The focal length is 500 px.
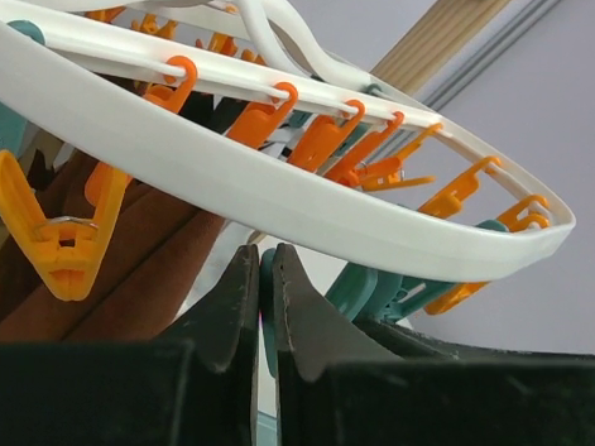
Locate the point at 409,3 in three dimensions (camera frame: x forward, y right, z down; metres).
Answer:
(0.764, 0.175, -0.344)

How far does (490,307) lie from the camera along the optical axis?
3.396 ft

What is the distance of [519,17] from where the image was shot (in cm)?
95.9

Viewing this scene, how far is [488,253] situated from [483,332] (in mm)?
940

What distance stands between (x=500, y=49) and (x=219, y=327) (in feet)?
3.49

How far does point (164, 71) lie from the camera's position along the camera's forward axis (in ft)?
0.60

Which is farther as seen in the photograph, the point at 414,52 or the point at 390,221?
the point at 414,52

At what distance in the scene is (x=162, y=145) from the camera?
0.13m

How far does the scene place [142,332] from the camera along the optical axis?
1.076 ft

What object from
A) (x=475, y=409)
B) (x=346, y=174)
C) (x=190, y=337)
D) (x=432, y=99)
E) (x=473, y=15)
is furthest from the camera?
(x=432, y=99)

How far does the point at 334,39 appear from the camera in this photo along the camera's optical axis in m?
0.75

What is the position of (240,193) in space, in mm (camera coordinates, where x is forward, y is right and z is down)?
(132, -15, -8)

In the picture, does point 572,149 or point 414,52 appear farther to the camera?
point 572,149

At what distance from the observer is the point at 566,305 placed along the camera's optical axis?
0.94 metres

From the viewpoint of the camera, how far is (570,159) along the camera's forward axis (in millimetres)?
930

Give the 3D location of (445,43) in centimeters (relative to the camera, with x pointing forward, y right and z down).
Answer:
(45.1, 13.5, -16.4)

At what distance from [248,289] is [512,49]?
1.05 m

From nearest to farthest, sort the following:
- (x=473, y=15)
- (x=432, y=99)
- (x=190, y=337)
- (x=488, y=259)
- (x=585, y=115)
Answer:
(x=190, y=337)
(x=488, y=259)
(x=473, y=15)
(x=585, y=115)
(x=432, y=99)

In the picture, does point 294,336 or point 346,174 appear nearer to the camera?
point 294,336

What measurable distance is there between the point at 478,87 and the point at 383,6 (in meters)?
0.39

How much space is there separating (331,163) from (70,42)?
191 millimetres

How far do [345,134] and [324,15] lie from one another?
470 mm

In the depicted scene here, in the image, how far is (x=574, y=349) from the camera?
93.7 cm
